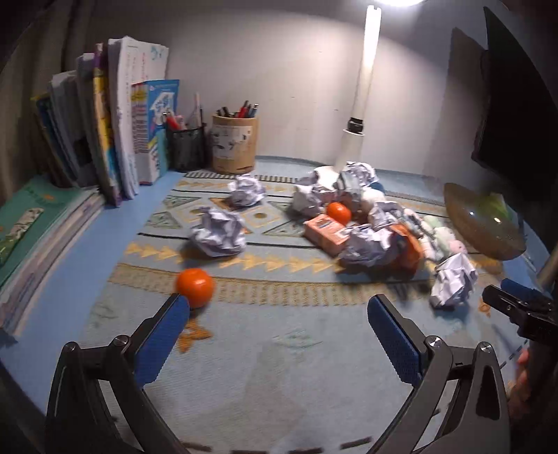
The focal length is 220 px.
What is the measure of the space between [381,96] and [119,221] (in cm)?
59.9

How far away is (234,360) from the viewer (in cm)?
15.3

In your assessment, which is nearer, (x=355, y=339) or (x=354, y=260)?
(x=355, y=339)

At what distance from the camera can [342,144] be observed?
411mm

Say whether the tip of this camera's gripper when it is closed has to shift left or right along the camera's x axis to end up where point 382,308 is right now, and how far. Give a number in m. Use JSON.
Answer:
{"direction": "right", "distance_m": 0.052}

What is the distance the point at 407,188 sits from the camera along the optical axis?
19.33 inches

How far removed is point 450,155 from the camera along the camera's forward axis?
1.493ft

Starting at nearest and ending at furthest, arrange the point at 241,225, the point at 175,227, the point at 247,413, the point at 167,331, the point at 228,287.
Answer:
the point at 167,331 < the point at 247,413 < the point at 228,287 < the point at 241,225 < the point at 175,227

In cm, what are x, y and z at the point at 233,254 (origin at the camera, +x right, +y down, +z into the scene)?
(-5.1, 2.5, 25.0)

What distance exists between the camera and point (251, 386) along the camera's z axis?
0.449ft

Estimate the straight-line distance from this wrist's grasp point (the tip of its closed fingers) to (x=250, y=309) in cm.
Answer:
7.9

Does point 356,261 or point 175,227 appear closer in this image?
point 356,261

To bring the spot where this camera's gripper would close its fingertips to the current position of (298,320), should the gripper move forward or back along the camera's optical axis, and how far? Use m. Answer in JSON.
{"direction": "forward", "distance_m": 0.060}

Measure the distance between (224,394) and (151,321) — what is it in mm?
102

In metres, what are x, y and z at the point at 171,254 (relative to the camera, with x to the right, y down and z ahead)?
(-0.128, 0.026, 0.239)

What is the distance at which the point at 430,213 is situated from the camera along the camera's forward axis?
1.325ft

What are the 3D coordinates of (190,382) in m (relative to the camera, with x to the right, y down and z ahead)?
(-0.069, 0.119, 0.131)

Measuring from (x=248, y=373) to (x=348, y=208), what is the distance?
0.271 meters

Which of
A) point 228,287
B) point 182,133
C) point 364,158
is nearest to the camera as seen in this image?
point 228,287

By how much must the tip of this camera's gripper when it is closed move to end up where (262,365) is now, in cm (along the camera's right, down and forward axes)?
(-1.1, 7.4, 2.2)

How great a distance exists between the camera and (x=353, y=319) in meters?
0.193

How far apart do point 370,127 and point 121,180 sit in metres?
0.552

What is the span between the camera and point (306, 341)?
173mm

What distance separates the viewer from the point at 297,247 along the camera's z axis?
27.3 cm

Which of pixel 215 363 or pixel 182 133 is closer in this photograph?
pixel 215 363

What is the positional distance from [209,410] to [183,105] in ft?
1.801

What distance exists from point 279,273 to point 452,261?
0.765 feet
